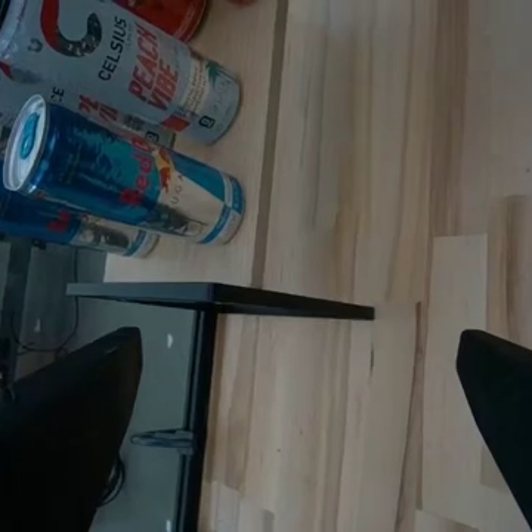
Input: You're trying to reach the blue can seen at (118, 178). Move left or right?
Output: left
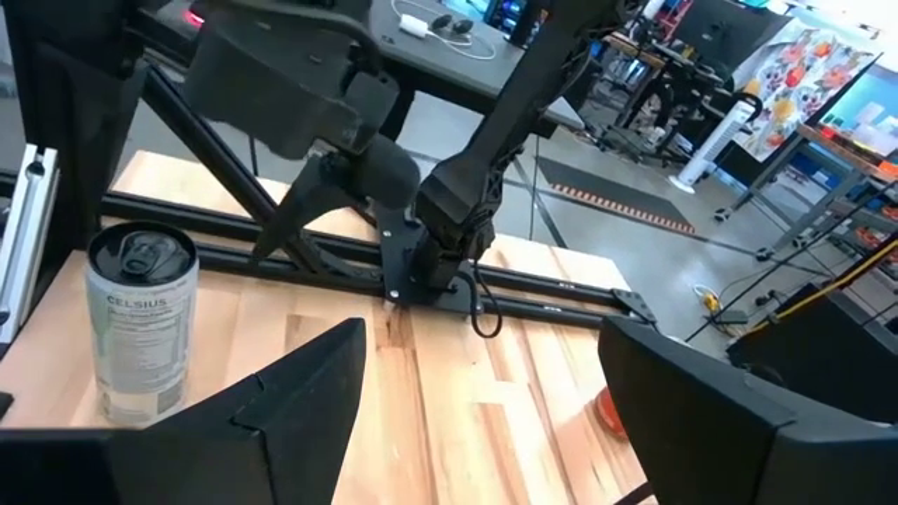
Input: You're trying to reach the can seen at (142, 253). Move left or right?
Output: left
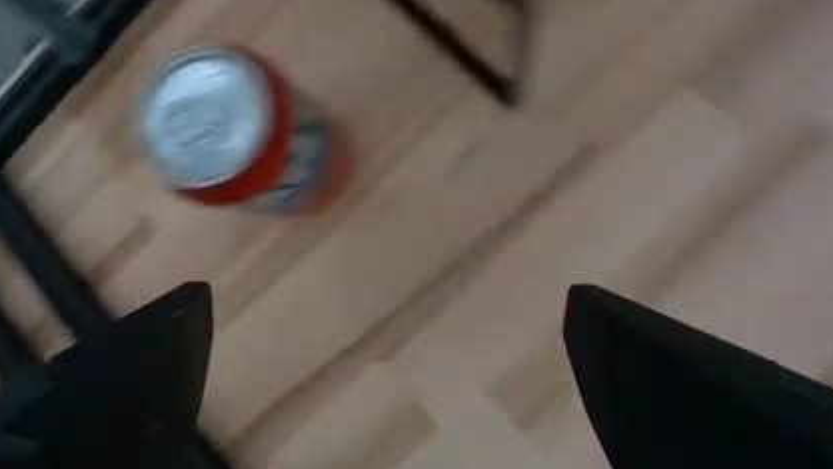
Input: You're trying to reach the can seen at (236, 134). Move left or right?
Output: left
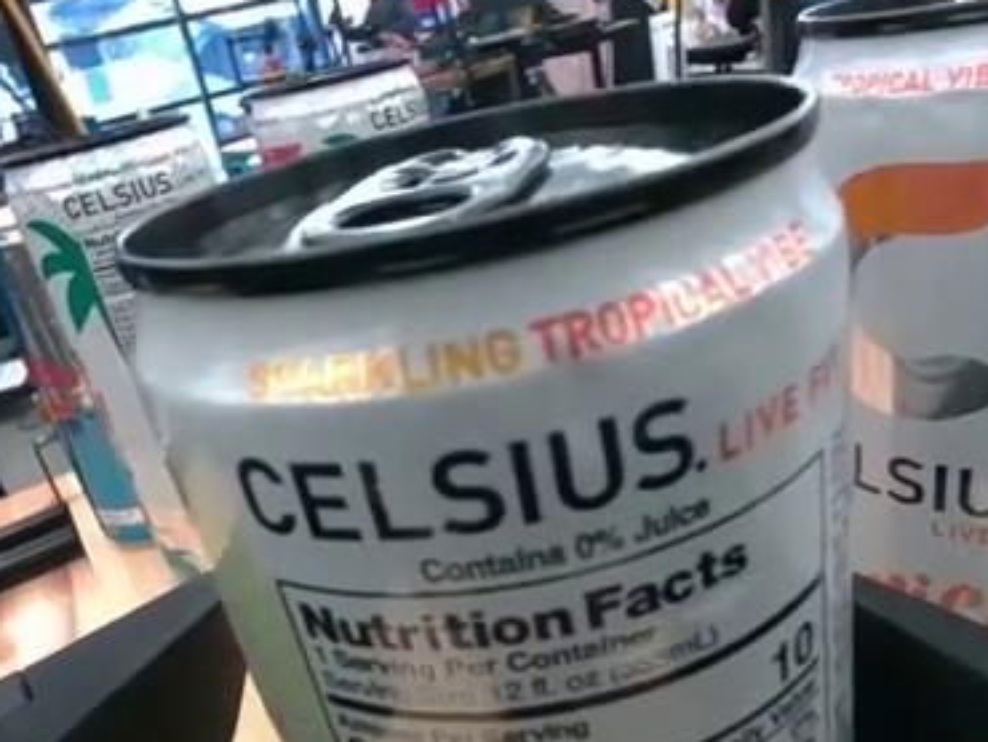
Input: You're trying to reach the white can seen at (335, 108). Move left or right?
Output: left
